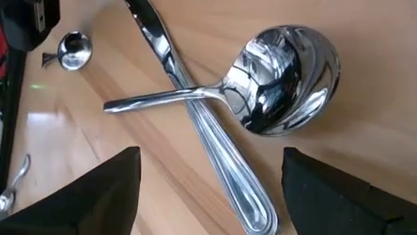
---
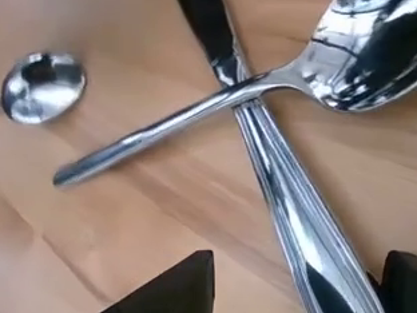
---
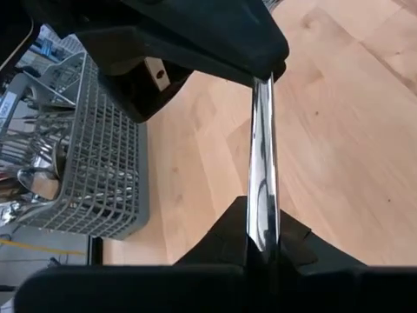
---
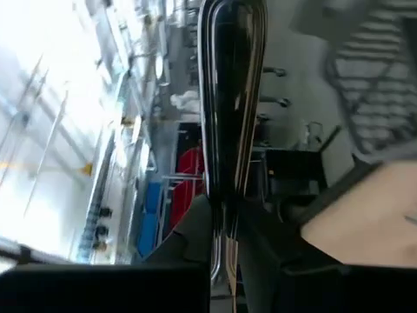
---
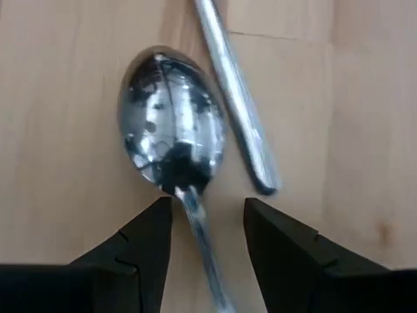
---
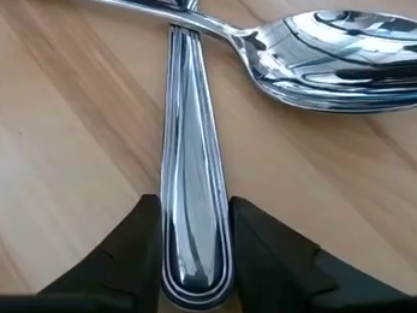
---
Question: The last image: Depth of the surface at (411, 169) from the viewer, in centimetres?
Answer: 12.0 centimetres

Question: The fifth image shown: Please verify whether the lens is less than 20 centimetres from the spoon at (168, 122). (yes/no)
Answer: yes

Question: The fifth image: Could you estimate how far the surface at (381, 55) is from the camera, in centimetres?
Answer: 12.4 centimetres

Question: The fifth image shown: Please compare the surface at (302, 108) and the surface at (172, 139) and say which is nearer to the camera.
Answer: the surface at (172, 139)

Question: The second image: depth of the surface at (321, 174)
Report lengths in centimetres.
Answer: 11.5 centimetres

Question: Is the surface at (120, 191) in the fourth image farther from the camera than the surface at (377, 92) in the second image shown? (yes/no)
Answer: yes

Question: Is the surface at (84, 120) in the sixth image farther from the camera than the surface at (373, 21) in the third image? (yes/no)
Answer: no

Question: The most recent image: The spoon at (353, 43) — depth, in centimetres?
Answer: 11.2 centimetres

